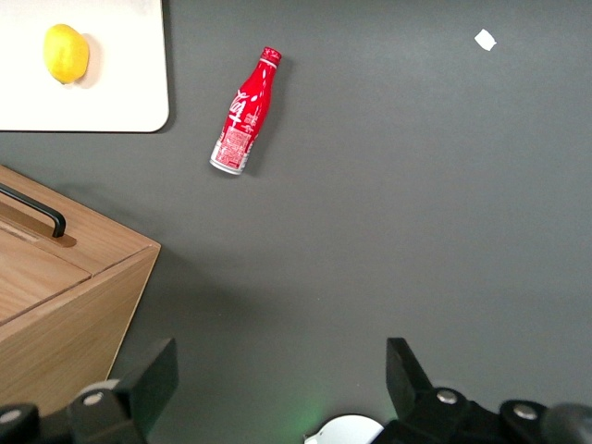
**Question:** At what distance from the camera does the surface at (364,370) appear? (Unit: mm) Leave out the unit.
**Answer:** 639

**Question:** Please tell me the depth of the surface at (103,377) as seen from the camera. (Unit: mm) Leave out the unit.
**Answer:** 646

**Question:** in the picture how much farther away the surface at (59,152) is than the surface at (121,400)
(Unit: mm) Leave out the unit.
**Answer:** 489

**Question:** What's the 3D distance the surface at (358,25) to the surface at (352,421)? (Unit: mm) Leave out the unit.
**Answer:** 670

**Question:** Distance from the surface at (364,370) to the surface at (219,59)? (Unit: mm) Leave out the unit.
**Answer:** 576

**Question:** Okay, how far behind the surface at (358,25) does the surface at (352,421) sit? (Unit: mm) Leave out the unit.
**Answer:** 139

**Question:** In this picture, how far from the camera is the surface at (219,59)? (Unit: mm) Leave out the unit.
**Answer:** 540

